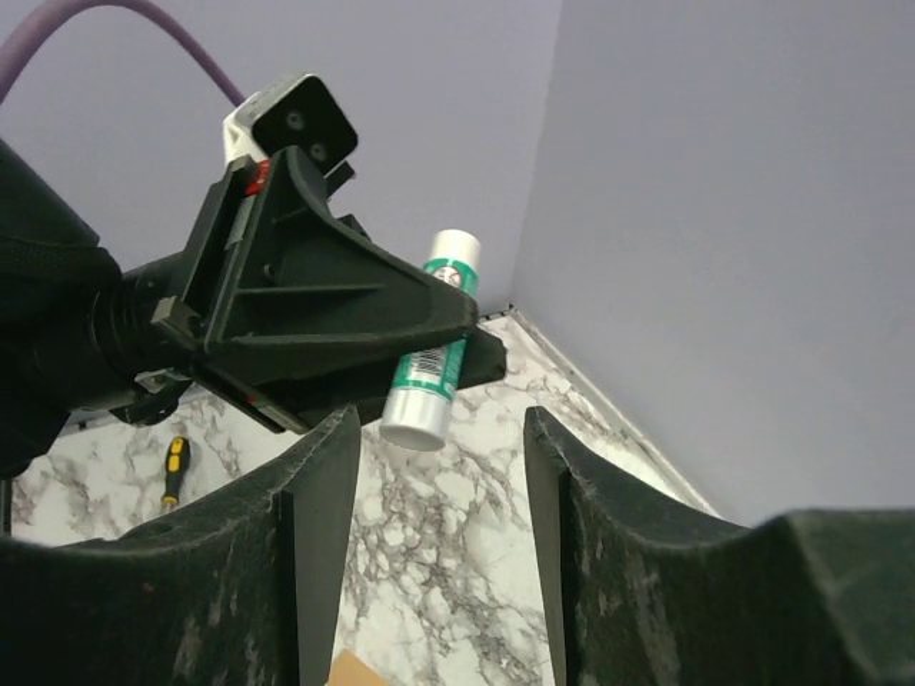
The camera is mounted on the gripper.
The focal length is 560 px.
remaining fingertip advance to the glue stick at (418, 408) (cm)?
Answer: approximately 0.8 centimetres
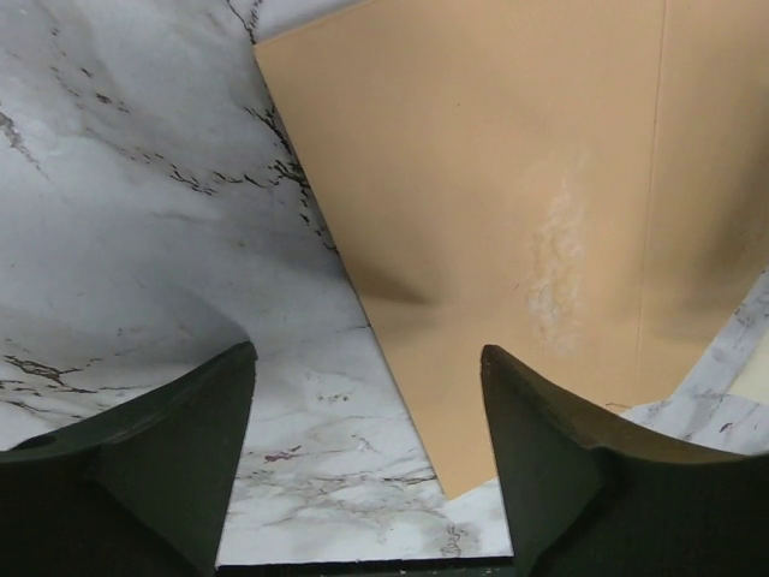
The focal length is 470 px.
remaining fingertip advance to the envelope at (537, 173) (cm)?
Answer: approximately 4.2 centimetres
